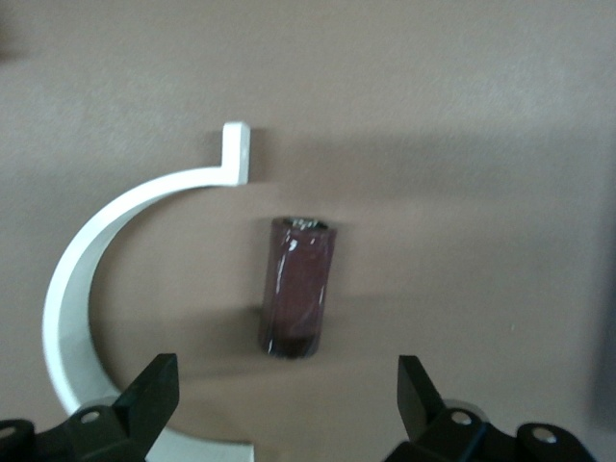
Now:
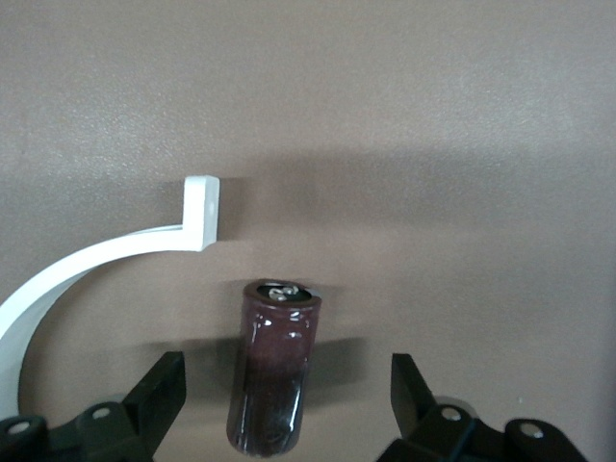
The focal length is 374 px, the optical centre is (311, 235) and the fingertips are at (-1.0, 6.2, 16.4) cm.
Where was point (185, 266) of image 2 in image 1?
[221, 204]
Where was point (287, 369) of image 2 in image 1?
[308, 286]
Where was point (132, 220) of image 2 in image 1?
[177, 165]
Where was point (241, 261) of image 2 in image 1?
[268, 201]
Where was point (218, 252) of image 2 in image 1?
[249, 193]
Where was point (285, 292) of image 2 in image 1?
[306, 224]
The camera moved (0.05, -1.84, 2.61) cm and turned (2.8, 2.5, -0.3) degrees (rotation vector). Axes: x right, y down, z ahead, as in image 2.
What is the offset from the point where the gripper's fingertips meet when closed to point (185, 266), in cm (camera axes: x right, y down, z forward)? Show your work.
Same point in image 1: (221, 204)
Lens distortion: small
With the camera's turn undone = (221, 204) rotated by (-2.8, -2.5, 0.3) degrees = (204, 222)
Shift in y = 222 - 266 = -44 px
Pixels from centre = 222 - 235 = -13 px
Depth = (focal length × move down - pixels from centre × move ahead) / shift = (374 × (-1.84) - (-13) × 2.61) / (-44) = (-688.16 - (-33.93)) / (-44) = -654.23 / (-44) = 14.9 cm
Right of the camera = (x - centre x) × depth / focal length = (185 - 311) × 14.9 / 374 = -5.0 cm
Down from the camera = (y - centre y) × depth / focal length = (266 - 235) × 14.9 / 374 = 1.2 cm
From the fingertips = (right, down, depth) - fingertips = (-5.0, 1.2, 14.9) - (-1.0, 6.2, 16.4) = (-4.0, -5.0, -1.5) cm
If I closed now, would that point be between the fingertips? no
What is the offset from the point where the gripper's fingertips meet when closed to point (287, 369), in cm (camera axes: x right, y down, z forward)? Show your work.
Same point in image 1: (308, 286)
Lens distortion: small
With the camera's turn undone = (308, 286) rotated by (-2.8, -2.5, 0.3) degrees = (291, 305)
Shift in y = 305 - 369 = -64 px
Pixels from centre = 305 - 235 = 70 px
Depth = (focal length × move down - pixels from centre × move ahead) / shift = (374 × (-1.84) - 70 × 2.61) / (-64) = (-688.16 - 182.7) / (-64) = -870.86 / (-64) = 13.6 cm
Right of the camera = (x - centre x) × depth / focal length = (287 - 311) × 13.6 / 374 = -0.9 cm
Down from the camera = (y - centre y) × depth / focal length = (369 - 235) × 13.6 / 374 = 4.9 cm
From the fingertips = (right, down, depth) - fingertips = (-0.9, 4.9, 13.6) - (-1.0, 6.2, 16.4) = (0.1, -1.3, -2.8) cm
If I closed now, would that point be between the fingertips? maybe
